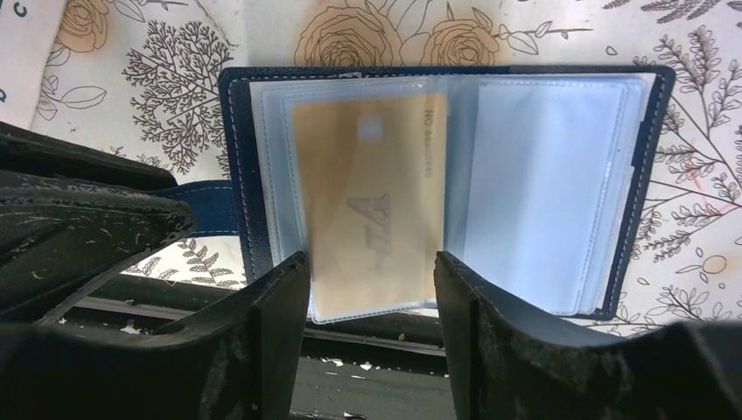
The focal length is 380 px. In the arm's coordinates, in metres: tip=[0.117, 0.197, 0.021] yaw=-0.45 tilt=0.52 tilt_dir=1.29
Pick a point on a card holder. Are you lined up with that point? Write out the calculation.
Card holder: at (529, 207)
Going straight down, the gripper lands at: (372, 260)
Gap right in the image ≈ 0.060 m
Gap up in the image ≈ 0.020 m
Image right, in the arm's axes = (cos(yaw), sin(yaw)) = (cos(-0.45), sin(-0.45)) = (0.900, -0.435)
Image up, in the arm's axes = (-sin(yaw), cos(yaw)) = (0.435, 0.900)
Move = gap right * image right + gap up * image up = 0.060 * (0.900, -0.435) + 0.020 * (0.435, 0.900) = (0.063, -0.008) m
Goal = tip + move = (0.117, 0.197) + (0.063, -0.008) = (0.180, 0.189) m
Distance to move = sqrt(0.063^2 + (-0.008)^2) = 0.064 m
Lined up (within 0.02 m)? 0.064 >= 0.02, so no
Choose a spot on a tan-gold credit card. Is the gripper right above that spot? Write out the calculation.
Tan-gold credit card: at (369, 142)
Going straight down, the gripper lands at: (372, 260)
Gap right in the image ≈ 0.001 m
Gap up in the image ≈ 0.047 m
Image right, in the arm's axes = (cos(yaw), sin(yaw)) = (cos(-0.45), sin(-0.45)) = (0.900, -0.435)
Image up, in the arm's axes = (-sin(yaw), cos(yaw)) = (0.435, 0.900)
Move = gap right * image right + gap up * image up = 0.001 * (0.900, -0.435) + 0.047 * (0.435, 0.900) = (0.021, 0.042) m
Goal = tip + move = (0.117, 0.197) + (0.021, 0.042) = (0.138, 0.239) m
Distance to move = sqrt(0.021^2 + 0.042^2) = 0.047 m
Lined up (within 0.02 m)? 0.047 >= 0.02, so no
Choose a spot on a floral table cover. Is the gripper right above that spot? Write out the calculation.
Floral table cover: at (143, 52)
Going straight down, the gripper lands at: (372, 260)
Gap right in the image ≈ -0.090 m
Gap up in the image ≈ 0.078 m
Image right, in the arm's axes = (cos(yaw), sin(yaw)) = (cos(-0.45), sin(-0.45)) = (0.900, -0.435)
Image up, in the arm's axes = (-sin(yaw), cos(yaw)) = (0.435, 0.900)
Move = gap right * image right + gap up * image up = -0.090 * (0.900, -0.435) + 0.078 * (0.435, 0.900) = (-0.047, 0.109) m
Goal = tip + move = (0.117, 0.197) + (-0.047, 0.109) = (0.070, 0.306) m
Distance to move = sqrt((-0.047)^2 + 0.109^2) = 0.119 m
Lined up (within 0.02 m)? 0.119 >= 0.02, so no
